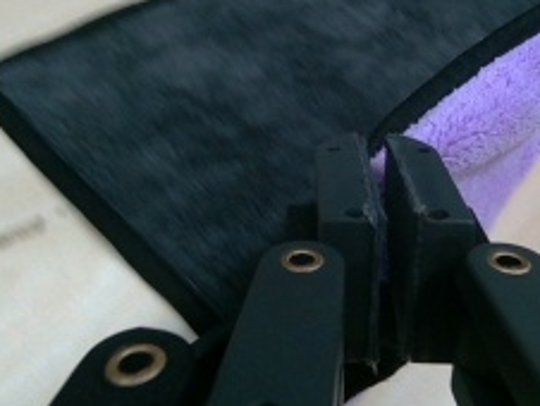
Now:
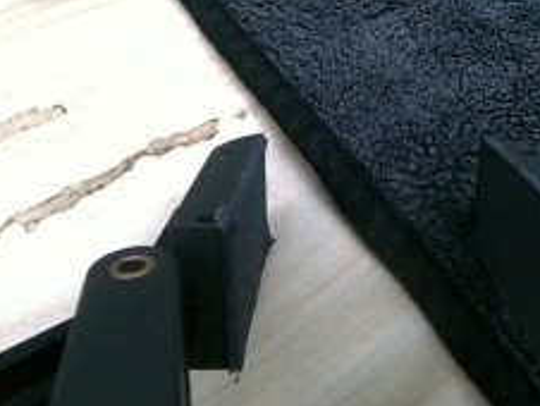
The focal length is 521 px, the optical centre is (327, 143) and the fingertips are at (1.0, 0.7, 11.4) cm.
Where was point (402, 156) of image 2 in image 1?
[170, 229]
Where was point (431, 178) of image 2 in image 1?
[189, 242]
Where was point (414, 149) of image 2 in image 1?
[177, 224]
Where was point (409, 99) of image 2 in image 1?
[173, 192]
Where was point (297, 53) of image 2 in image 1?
[97, 169]
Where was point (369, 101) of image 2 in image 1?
[147, 196]
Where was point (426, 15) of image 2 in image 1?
[185, 137]
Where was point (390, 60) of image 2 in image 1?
[161, 169]
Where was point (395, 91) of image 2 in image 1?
[164, 188]
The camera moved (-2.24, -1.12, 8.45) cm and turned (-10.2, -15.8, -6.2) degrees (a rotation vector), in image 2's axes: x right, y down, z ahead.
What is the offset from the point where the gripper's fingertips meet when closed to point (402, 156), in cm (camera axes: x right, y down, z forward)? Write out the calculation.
In image 1: (170, 229)
Lens distortion: small
Without the rotation = (170, 229) rotated by (10.2, 15.8, 6.2) degrees = (316, 125)
Parallax in x = 316 - 402 = -86 px
Pixels from centre = 316 - 327 = -11 px
Depth = (focal length * move right - pixels from centre * move ahead) / parallax = (521 * (-2.24) - (-11) * 8.45) / (-86) = (-1167.04 - (-92.95)) / (-86) = -1074.09 / (-86) = 12.5 cm
Right of the camera = (x - centre x) * depth / focal length = (402 - 327) * 12.5 / 521 = 1.8 cm
Down from the camera = (y - centre y) * depth / focal length = (156 - 143) * 12.5 / 521 = 0.3 cm
From the fingertips = (right, down, depth) - fingertips = (1.8, 0.3, 12.5) - (1.0, 0.7, 11.4) = (0.8, -0.4, 1.1) cm
Between the fingers? maybe
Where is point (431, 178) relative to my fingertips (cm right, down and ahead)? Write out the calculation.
In image 1: (189, 242)
Lens distortion: small
Without the rotation = (189, 242) rotated by (10.2, 15.8, 6.2) degrees = (332, 139)
Parallax in x = 332 - 431 = -99 px
Pixels from centre = 332 - 327 = 5 px
Depth = (focal length * move right - pixels from centre * move ahead) / parallax = (521 * (-2.24) - 5 * 8.45) / (-99) = (-1167.04 - 42.25) / (-99) = -1209.29 / (-99) = 12.2 cm
Right of the camera = (x - centre x) * depth / focal length = (431 - 327) * 12.2 / 521 = 2.4 cm
Down from the camera = (y - centre y) * depth / focal length = (178 - 143) * 12.2 / 521 = 0.8 cm
From the fingertips = (right, down, depth) - fingertips = (2.4, 0.8, 12.2) - (1.0, 0.7, 11.4) = (1.4, 0.1, 0.8) cm
Between the fingers? maybe
